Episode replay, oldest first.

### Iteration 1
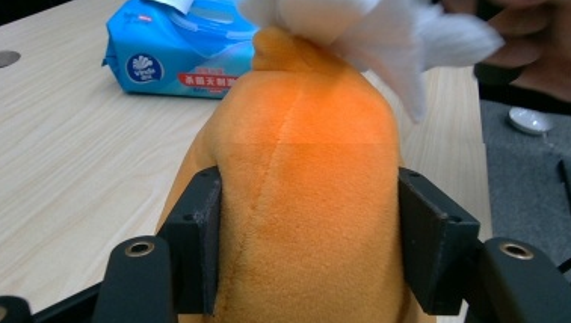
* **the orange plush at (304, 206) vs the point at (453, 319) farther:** the point at (453, 319)

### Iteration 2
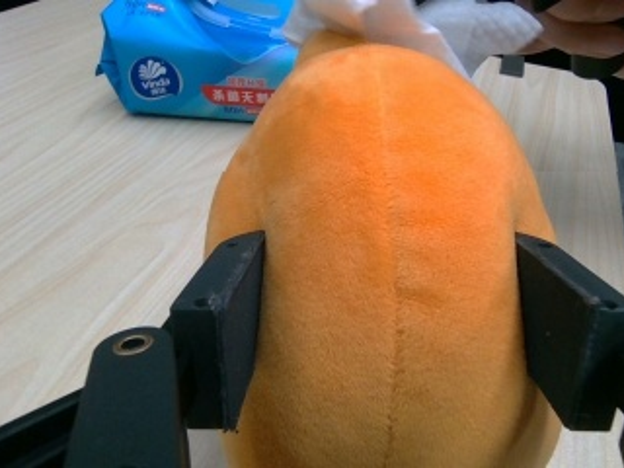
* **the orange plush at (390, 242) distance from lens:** 0.074 metres

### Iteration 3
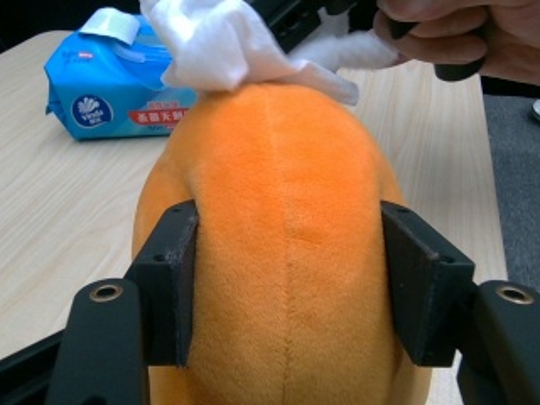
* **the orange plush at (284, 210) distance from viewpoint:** 0.085 metres
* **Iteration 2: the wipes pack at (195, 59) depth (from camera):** 0.278 metres
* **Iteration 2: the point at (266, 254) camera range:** 0.085 metres
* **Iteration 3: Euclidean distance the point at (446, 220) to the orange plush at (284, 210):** 0.183 metres
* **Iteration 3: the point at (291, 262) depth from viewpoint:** 0.080 metres
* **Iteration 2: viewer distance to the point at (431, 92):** 0.087 metres
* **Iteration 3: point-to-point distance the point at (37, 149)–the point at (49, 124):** 0.042 metres
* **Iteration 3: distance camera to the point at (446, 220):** 0.234 metres
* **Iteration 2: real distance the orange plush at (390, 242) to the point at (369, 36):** 0.066 metres
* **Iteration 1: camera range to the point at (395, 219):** 0.090 metres
